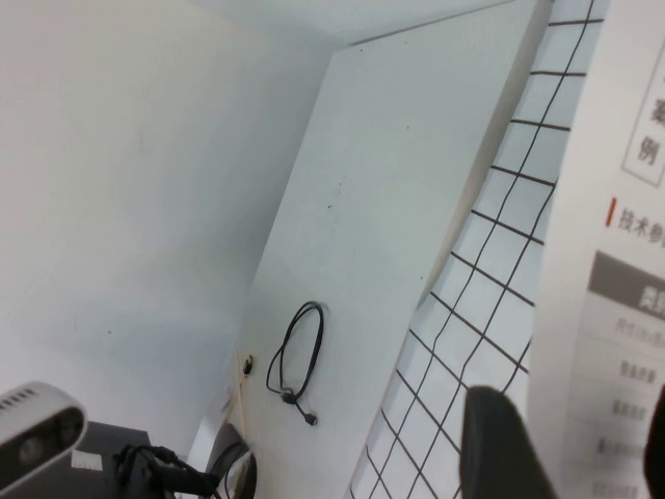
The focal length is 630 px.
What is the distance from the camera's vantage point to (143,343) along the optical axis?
1487mm

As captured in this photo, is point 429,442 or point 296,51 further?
point 296,51

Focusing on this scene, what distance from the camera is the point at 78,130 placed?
129.3cm

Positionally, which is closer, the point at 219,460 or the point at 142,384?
the point at 219,460

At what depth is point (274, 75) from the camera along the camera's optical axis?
1340 millimetres

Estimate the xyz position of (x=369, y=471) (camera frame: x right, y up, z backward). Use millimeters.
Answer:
(36, -191, -581)

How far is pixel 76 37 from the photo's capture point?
4.043 feet

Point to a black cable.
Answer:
(296, 359)

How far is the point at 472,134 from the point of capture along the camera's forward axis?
593 millimetres

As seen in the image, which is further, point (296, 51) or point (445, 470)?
point (296, 51)

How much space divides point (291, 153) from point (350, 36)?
16.97 inches

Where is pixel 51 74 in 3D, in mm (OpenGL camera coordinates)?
(-545, 370, -1242)

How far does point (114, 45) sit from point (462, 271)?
1.00m

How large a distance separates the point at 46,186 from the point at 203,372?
1.846ft

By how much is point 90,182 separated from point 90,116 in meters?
0.14

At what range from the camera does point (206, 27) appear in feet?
4.19

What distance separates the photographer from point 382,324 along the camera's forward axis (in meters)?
0.64

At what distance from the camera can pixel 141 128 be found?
4.340 feet
